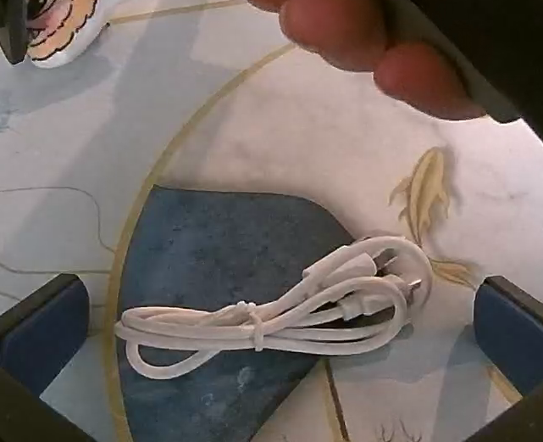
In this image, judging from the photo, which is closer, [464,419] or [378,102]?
[464,419]

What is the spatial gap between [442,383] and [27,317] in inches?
3.86

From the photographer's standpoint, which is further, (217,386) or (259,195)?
(259,195)

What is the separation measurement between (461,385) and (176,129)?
0.115 metres

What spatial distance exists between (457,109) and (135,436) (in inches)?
4.05

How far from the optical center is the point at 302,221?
17.8 cm

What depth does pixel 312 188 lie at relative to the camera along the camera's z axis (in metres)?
0.185

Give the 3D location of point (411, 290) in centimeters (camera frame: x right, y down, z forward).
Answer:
(3.5, 1.8, 15.8)

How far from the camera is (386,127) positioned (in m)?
0.199

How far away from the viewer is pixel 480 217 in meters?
0.178

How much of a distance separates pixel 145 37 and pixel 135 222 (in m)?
0.083

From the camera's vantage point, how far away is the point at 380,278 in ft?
0.504

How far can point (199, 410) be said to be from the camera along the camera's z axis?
146 millimetres

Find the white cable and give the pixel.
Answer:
[274, 318]

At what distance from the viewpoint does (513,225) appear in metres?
0.177

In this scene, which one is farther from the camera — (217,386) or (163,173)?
(163,173)

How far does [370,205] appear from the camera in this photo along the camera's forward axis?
0.596 feet

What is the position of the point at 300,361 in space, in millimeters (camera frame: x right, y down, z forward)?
(7, 35, 154)
